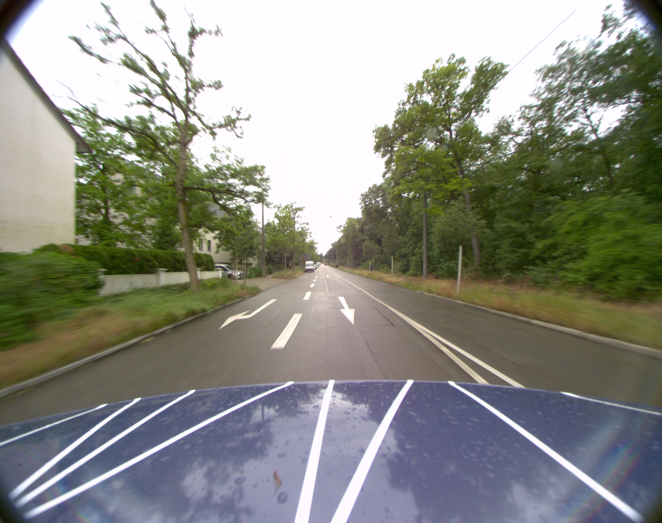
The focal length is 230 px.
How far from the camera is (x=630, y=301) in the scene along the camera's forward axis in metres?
8.70

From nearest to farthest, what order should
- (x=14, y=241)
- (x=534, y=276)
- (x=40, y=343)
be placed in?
(x=40, y=343) → (x=14, y=241) → (x=534, y=276)

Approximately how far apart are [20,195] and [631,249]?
24.6 m

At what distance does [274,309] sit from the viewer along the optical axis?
8936 mm

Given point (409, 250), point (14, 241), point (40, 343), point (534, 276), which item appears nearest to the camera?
point (40, 343)

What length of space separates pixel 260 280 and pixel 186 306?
17.8 metres

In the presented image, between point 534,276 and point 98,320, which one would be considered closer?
point 98,320

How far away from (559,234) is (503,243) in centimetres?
394

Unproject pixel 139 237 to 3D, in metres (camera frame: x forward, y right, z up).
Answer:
(19.46, -16.16, 2.23)

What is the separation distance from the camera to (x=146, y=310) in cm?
645

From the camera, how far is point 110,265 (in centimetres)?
1014

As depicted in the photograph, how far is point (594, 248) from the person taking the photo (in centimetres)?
943

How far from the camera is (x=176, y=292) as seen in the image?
12676 millimetres

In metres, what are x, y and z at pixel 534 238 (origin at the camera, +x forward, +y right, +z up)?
(13.65, 11.87, 1.51)

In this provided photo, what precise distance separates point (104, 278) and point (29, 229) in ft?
14.6

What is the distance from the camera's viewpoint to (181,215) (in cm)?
913

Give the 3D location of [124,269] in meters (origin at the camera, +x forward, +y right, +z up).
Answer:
(10.78, -9.63, -0.26)

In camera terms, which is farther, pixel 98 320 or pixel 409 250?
pixel 409 250

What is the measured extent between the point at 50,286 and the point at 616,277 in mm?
16917

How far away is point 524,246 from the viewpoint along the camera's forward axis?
47.7 ft

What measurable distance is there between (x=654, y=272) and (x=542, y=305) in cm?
583

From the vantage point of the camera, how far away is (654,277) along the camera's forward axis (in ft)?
26.8

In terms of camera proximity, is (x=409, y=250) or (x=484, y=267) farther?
(x=409, y=250)
